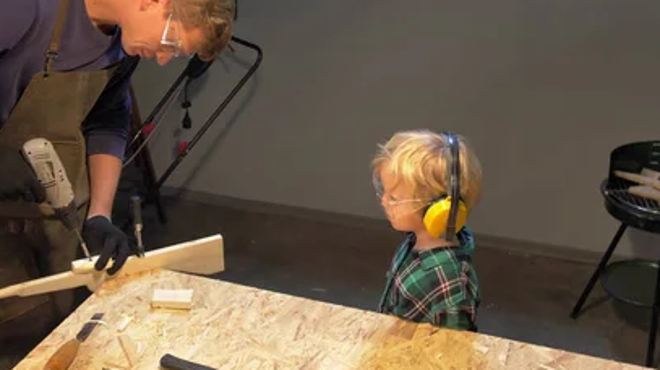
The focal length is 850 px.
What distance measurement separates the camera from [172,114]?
4.12 metres

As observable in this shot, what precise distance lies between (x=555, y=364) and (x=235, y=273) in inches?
82.8

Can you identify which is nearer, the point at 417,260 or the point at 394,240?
the point at 417,260

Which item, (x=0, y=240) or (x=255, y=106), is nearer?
(x=0, y=240)

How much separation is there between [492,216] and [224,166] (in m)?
1.31

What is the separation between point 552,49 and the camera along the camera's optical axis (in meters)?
3.57

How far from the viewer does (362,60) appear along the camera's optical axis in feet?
12.5

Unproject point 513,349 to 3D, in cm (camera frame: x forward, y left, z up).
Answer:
(177, -37, -34)

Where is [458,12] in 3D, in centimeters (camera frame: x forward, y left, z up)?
(361, -53, 72)

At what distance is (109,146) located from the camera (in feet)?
7.25

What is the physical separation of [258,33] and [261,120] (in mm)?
427

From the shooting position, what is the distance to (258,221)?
4.13 meters

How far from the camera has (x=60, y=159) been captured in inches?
80.7

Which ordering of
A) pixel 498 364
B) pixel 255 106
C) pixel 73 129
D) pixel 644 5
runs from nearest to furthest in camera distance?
pixel 498 364
pixel 73 129
pixel 644 5
pixel 255 106

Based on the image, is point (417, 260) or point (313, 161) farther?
point (313, 161)

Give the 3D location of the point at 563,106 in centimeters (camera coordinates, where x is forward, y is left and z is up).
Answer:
(365, -98, 33)

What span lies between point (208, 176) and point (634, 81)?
6.59ft

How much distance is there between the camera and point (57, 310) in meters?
2.30

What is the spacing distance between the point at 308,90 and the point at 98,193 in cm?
187

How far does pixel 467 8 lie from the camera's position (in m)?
3.60

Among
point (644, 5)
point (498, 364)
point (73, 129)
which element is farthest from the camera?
point (644, 5)

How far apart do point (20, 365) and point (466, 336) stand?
91cm

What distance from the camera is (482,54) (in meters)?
3.65
